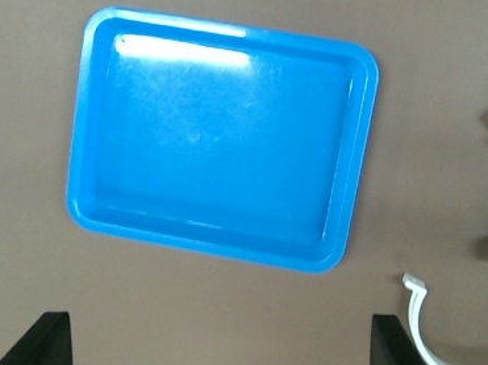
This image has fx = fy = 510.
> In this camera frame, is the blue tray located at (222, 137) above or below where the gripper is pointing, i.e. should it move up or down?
Up
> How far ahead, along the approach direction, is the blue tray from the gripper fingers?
Approx. 44.6 cm
